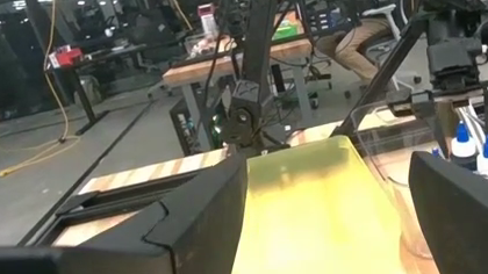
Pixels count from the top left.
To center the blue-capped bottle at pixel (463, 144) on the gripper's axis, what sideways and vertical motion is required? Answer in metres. Right: 0.188 meters, down: 0.150 meters.
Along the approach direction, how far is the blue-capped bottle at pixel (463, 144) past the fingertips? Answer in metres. 0.315 meters.
